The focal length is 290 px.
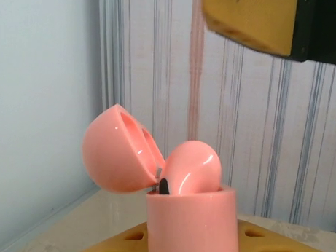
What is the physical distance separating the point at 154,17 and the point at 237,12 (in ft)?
2.292

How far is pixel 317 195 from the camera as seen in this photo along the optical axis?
700 millimetres

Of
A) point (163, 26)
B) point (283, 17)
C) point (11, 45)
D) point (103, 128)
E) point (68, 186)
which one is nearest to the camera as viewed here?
point (103, 128)

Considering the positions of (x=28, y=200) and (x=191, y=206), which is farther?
(x=28, y=200)

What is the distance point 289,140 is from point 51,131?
0.609 m

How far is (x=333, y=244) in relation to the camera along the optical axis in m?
0.592

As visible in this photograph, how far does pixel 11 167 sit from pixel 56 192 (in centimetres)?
17.3

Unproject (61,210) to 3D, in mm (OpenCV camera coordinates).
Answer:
(-280, 225, 773)

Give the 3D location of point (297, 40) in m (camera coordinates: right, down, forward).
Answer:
(0.066, -0.043, 0.140)

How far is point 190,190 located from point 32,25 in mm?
717

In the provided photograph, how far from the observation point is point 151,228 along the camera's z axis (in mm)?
66

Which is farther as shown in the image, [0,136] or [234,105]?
[234,105]

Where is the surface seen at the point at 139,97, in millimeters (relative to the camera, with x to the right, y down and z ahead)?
(-83, -81, 844)

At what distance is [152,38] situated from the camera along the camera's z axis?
2.562ft

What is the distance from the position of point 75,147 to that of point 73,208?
0.635 ft

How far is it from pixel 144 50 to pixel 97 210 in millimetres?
440

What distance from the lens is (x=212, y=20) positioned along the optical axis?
10.7 cm

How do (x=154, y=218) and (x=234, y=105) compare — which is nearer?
(x=154, y=218)

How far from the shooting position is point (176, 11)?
736 mm

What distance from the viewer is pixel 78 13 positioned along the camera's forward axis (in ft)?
2.593

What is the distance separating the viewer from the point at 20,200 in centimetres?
69.9

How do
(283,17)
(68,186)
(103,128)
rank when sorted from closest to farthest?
1. (103,128)
2. (283,17)
3. (68,186)

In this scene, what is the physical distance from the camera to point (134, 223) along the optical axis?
2.195 feet
